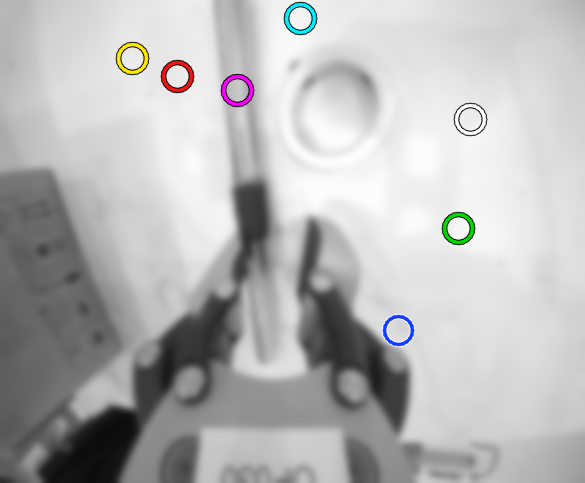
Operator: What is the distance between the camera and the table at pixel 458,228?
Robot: 10.3 cm.
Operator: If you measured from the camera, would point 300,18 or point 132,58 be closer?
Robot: Point 300,18.
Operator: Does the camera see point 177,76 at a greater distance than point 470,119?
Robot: Yes.
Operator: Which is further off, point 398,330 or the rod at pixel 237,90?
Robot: Point 398,330.
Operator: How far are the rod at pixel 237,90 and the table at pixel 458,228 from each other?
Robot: 12.8 cm.
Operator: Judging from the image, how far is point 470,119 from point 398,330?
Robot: 12.1 cm.
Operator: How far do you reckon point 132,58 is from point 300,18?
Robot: 10.9 cm.
